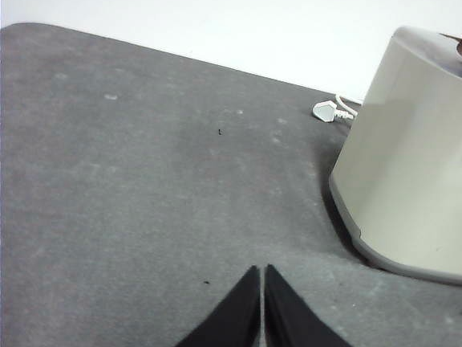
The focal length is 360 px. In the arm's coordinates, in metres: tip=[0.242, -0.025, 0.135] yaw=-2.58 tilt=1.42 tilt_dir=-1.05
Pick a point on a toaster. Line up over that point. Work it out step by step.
Toaster: pixel (432, 162)
Spot straight below the gripper: below the picture
Error right in the picture ≈ 0.123 m
Error up in the picture ≈ 0.145 m
Picture right, in the arm's axes = (cos(yaw), sin(yaw)) = (cos(-2.58), sin(-2.58)) = (-0.846, -0.533)
Picture up, in the arm's axes = (-sin(yaw), cos(yaw)) = (0.533, -0.846)
Move = error right × picture right + error up × picture up = 0.123 × (-0.846, -0.533) + 0.145 × (0.533, -0.846) = (-0.027, -0.188) m
New position = tip + move = (0.242, -0.025) + (-0.027, -0.188) = (0.215, -0.213) m
Length of the move = √((-0.027)² + (-0.188)²) = 0.190 m
Lined up before the move (within 0.02 m)? 0.190 ≥ 0.02, so no
